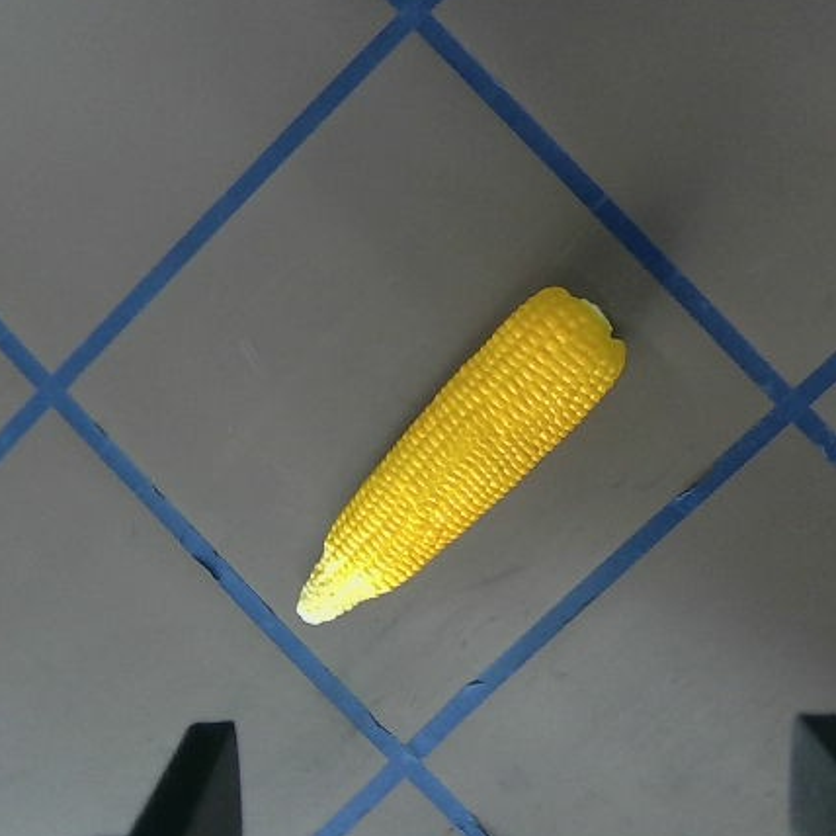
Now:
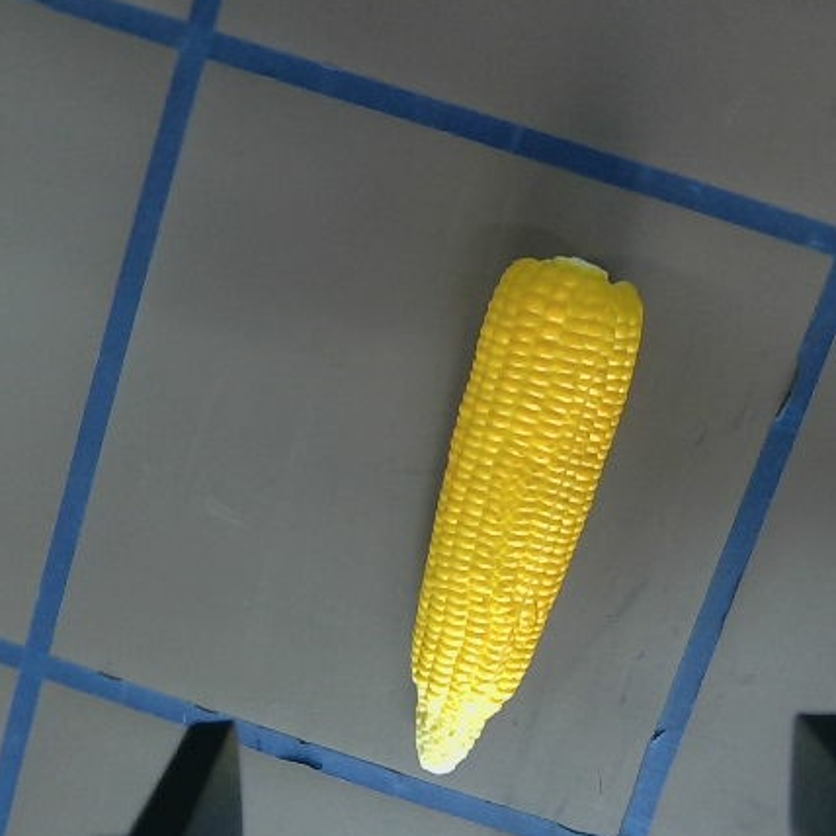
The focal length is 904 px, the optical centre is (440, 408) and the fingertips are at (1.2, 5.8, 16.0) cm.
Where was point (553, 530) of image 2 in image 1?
[481, 485]
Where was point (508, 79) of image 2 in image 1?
[617, 159]
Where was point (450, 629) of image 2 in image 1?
[372, 517]
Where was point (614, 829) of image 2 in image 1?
[407, 737]
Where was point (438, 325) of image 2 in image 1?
[476, 303]
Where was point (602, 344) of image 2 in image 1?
[582, 373]
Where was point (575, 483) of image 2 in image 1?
[513, 460]
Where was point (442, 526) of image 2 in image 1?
[405, 442]
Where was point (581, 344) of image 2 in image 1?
[568, 365]
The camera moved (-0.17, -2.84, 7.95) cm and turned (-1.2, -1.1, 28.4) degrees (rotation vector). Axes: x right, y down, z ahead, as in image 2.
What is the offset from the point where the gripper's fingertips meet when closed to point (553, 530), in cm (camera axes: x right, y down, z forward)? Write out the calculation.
Match in image 1: (481, 485)
Lens distortion: small
Without the rotation = (481, 485) rotated by (1.2, 1.1, -28.4) degrees = (525, 434)
Shift in y = 434 - 530 = -96 px
Pixels from centre = 434 - 408 = 26 px
Depth = (focal length · move down - pixels from centre · move ahead) / shift = (904 · (-2.84) - 26 · 7.95) / (-96) = (-2567.36 - 206.7) / (-96) = -2774.06 / (-96) = 28.9 cm
Right of the camera = (x - centre x) · depth / focal length = (553 - 440) · 28.9 / 904 = 3.6 cm
Down from the camera = (y - centre y) · depth / focal length = (530 - 408) · 28.9 / 904 = 3.9 cm
From the fingertips = (right, down, depth) - fingertips = (3.6, 3.9, 28.9) - (1.2, 5.8, 16.0) = (2.4, -1.9, 12.9) cm
Would the fingertips close on that exact spot? no
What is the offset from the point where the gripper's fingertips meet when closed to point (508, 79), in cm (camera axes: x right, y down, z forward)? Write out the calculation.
Match in image 1: (617, 159)
Lens distortion: small
Without the rotation = (617, 159) rotated by (1.2, 1.1, -28.4) degrees = (490, 79)
Shift in x = 490 - 508 = -18 px
Pixels from centre = 490 - 440 = 50 px
Depth = (focal length · move right - pixels from centre · move ahead) / shift = (904 · (-0.17) - 50 · 7.95) / (-18) = (-153.68 - 397.5) / (-18) = -551.18 / (-18) = 30.6 cm
Right of the camera = (x - centre x) · depth / focal length = (508 - 440) · 30.6 / 904 = 2.3 cm
Down from the camera = (y - centre y) · depth / focal length = (79 - 408) · 30.6 / 904 = -11.1 cm
From the fingertips = (right, down, depth) - fingertips = (2.3, -11.1, 30.6) - (1.2, 5.8, 16.0) = (1.1, -16.9, 14.6) cm
Would the fingertips close on that exact spot? no
